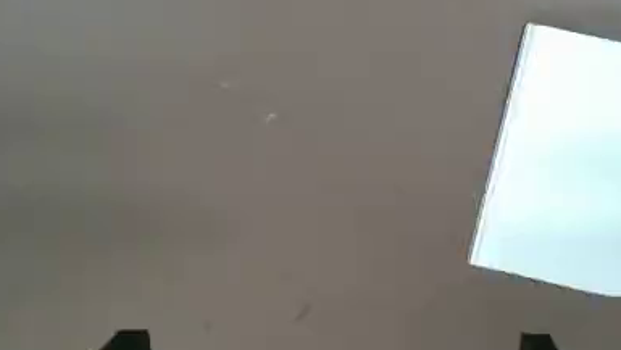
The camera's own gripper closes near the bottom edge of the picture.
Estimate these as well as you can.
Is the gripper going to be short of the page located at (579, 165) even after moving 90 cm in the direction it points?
no
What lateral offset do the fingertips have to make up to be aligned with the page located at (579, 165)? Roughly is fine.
Roughly 18 cm to the right for the page located at (579, 165).
